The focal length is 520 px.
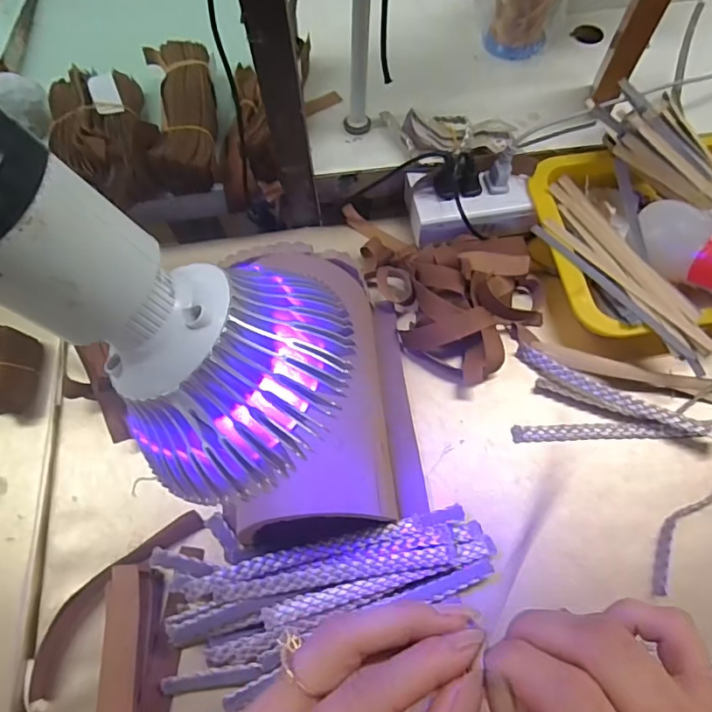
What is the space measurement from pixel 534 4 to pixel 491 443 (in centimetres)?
44.9

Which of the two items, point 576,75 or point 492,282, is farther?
point 576,75

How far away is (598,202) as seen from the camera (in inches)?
19.82

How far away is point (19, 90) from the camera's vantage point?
0.502m

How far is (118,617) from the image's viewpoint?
366 mm

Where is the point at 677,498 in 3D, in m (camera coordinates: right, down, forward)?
(0.251, 0.111, 0.405)

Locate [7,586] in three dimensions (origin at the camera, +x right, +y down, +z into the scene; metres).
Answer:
(-0.268, 0.177, 0.399)

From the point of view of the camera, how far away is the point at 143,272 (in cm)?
13.6

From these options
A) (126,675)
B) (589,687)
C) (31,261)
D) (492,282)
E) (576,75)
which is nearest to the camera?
(31,261)

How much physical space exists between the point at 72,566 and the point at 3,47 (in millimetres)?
561

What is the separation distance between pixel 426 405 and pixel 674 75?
0.413m

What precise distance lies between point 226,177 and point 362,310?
0.206m

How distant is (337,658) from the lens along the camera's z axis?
173mm

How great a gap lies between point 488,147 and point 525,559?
1.230 ft

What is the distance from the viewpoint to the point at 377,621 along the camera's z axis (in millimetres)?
179

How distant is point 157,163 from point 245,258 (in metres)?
0.170

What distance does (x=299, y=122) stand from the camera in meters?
0.418

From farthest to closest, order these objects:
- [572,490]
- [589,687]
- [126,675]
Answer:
1. [572,490]
2. [126,675]
3. [589,687]

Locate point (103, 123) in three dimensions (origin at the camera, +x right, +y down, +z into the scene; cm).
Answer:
(-25.0, -23.0, 51.4)

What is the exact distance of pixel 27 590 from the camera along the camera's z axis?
399 mm

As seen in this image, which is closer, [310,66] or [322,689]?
[322,689]

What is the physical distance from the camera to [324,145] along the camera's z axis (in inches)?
20.68

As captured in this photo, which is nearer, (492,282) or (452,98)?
(492,282)
